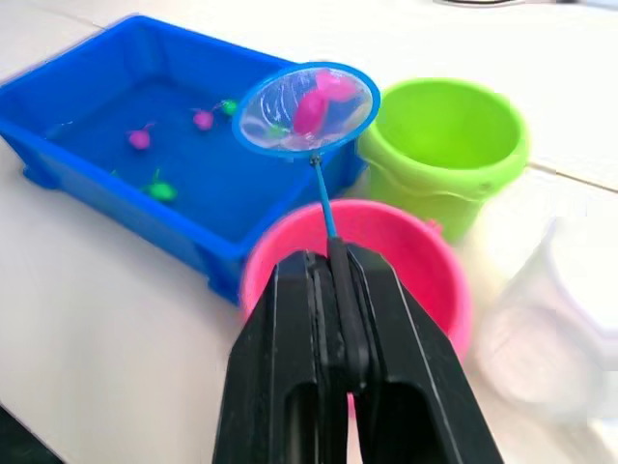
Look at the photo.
* **pixel of the netted pink fish:** (316,102)
